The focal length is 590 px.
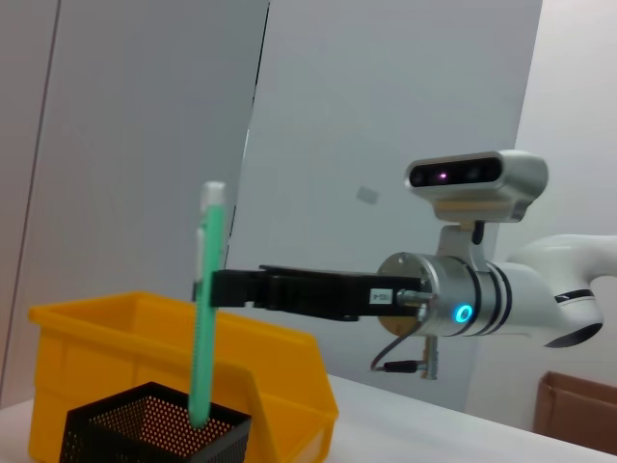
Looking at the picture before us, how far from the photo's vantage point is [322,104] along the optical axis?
90.0 centimetres

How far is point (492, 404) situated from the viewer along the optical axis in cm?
258.7

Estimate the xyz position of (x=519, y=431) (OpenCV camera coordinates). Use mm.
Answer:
(268, 244, 731)

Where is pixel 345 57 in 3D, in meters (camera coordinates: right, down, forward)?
(0.066, -0.268, 0.894)

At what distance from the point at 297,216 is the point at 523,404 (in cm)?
206.4

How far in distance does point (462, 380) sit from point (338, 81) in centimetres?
48.8

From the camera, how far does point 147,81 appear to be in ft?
2.156

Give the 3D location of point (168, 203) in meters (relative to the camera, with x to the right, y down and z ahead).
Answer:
(-0.167, -0.039, 0.734)

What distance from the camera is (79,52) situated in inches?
21.78

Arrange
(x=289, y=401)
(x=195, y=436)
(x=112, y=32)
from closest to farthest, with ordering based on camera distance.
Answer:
(x=195, y=436) → (x=289, y=401) → (x=112, y=32)

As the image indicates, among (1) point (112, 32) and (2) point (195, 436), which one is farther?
(1) point (112, 32)

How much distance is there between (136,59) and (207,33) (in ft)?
0.501

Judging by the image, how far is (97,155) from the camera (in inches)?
23.62

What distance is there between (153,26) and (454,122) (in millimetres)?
455

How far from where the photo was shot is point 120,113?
62.3 cm

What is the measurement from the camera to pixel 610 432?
239.7 cm

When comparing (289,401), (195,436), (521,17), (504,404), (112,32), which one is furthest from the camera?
(504,404)

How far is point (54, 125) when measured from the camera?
54.0 centimetres

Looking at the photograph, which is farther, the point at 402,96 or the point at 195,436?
the point at 402,96

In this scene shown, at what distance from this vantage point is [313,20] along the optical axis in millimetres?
898

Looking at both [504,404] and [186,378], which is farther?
[504,404]

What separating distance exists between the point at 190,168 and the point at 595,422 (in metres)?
2.278

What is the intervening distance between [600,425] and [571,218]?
851mm
